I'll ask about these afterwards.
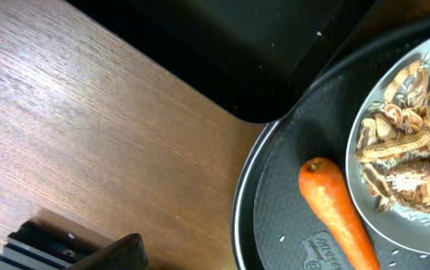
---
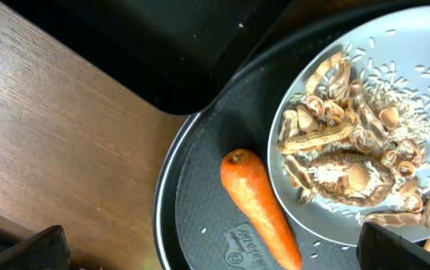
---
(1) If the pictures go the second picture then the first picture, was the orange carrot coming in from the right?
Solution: No
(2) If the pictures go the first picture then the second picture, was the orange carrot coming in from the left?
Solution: No
